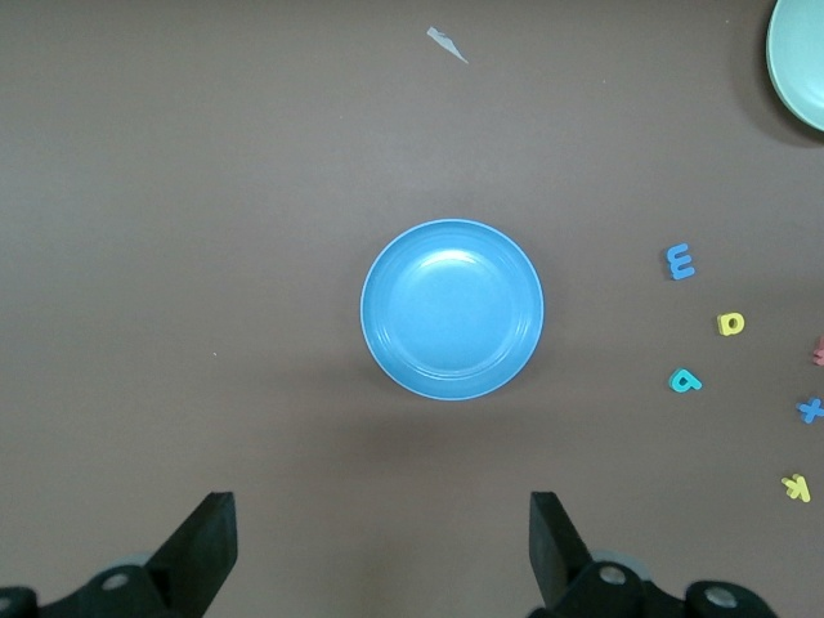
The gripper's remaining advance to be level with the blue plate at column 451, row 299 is 15.7 inches.
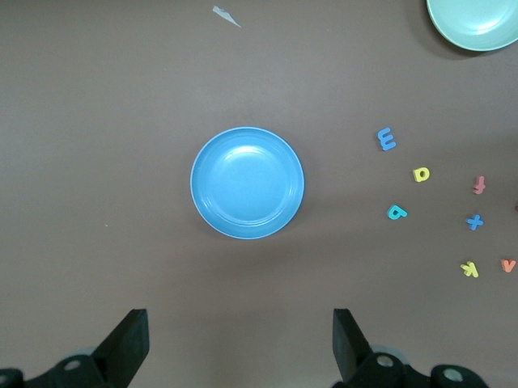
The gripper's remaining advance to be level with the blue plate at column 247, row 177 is 16.1 inches.
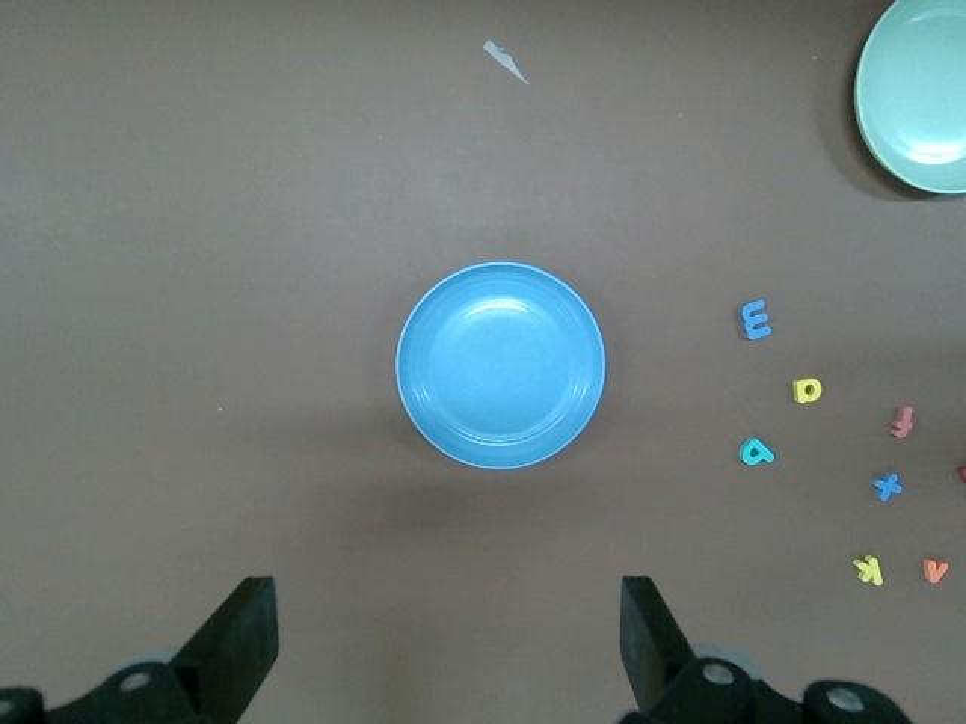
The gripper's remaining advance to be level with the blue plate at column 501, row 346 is 16.3 inches.
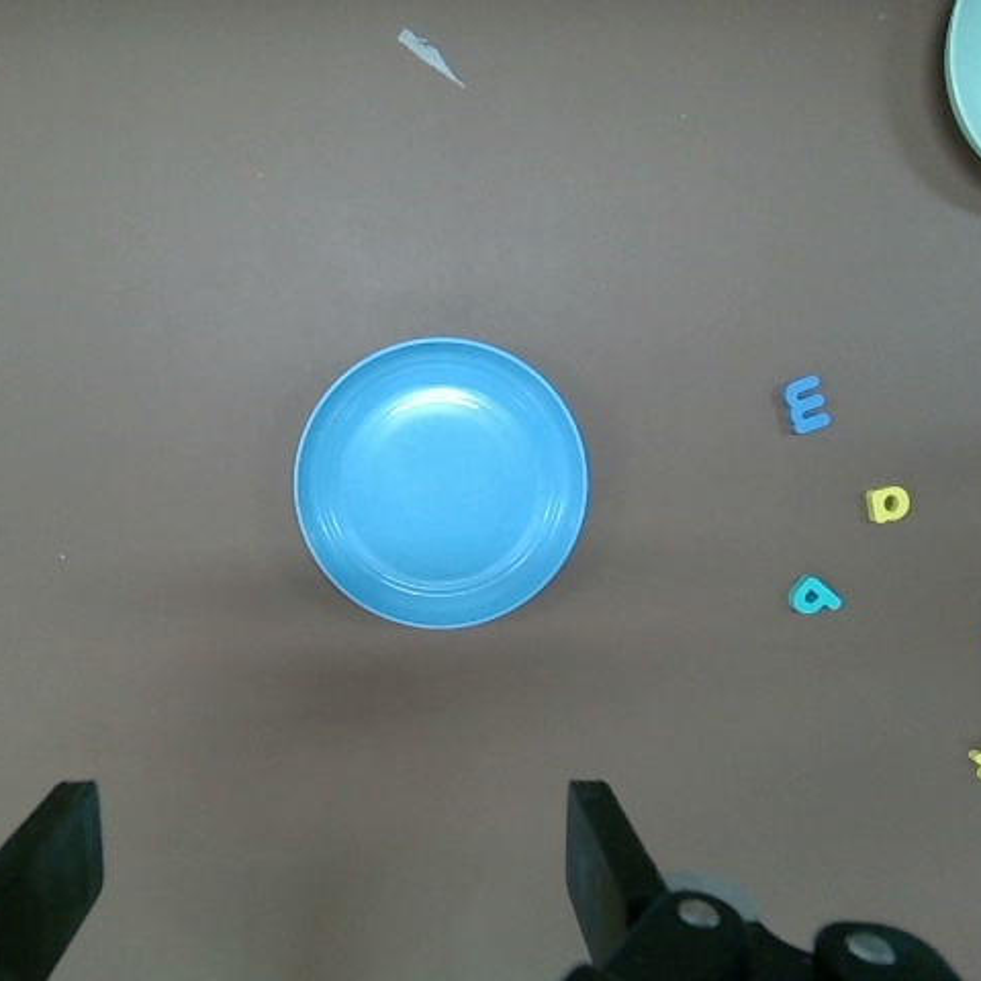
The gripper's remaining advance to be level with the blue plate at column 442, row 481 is 15.6 inches.
